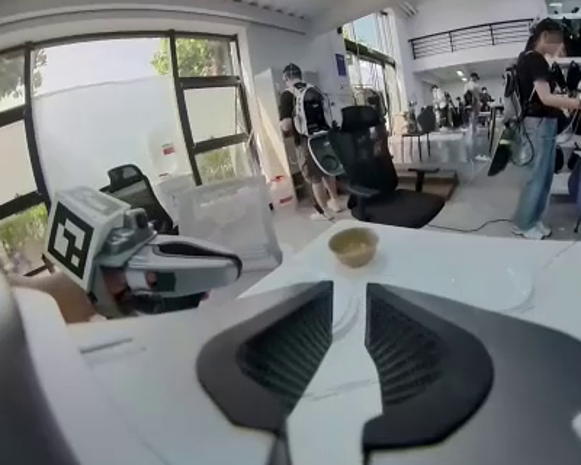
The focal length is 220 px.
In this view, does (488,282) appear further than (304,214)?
No

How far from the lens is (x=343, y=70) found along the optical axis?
138.28 inches

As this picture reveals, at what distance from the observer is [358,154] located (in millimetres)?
1382

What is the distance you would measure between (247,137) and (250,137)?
48 mm

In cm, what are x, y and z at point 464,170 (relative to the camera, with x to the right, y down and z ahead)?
(228.3, -73.0, 223.2)

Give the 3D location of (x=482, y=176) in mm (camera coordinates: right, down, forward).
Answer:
(2476, -614, 2079)

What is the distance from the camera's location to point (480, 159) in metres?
2.046

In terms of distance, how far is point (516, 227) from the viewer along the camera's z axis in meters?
1.169

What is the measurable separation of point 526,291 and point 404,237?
30.5 centimetres

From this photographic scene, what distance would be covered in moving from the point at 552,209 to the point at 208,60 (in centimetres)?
441.1

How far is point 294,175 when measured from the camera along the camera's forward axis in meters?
2.888

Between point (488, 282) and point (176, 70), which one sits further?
point (176, 70)

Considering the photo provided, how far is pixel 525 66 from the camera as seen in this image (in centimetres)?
56.8

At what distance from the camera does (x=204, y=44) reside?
2300mm

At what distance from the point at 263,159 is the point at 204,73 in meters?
1.435

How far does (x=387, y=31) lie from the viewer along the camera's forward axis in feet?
11.581

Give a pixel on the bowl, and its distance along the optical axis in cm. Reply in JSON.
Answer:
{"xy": [353, 244], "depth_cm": 52.1}

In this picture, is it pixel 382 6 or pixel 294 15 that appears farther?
pixel 294 15
